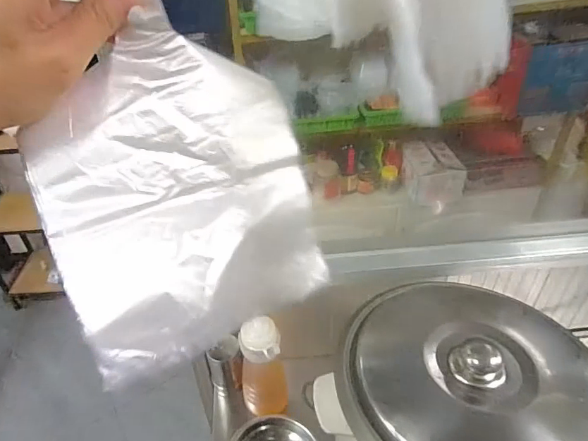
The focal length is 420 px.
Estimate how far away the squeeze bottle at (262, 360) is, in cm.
72.6
